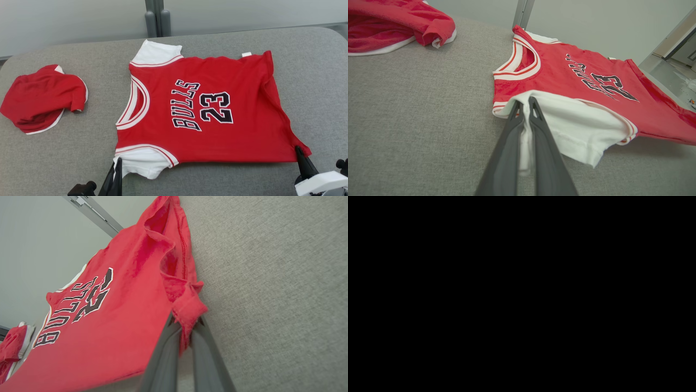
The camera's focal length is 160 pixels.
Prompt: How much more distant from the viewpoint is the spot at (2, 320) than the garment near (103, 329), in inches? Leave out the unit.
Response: 31

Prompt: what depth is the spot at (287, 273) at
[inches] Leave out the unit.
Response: 4

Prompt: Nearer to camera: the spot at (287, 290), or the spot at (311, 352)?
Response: spot at (311, 352)

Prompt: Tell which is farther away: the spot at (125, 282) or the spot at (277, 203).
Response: spot at (125, 282)

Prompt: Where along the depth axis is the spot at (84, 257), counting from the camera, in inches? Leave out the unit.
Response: 31

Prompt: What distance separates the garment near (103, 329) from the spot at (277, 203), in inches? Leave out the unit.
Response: 9

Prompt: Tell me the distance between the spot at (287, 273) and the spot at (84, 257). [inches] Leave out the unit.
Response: 34

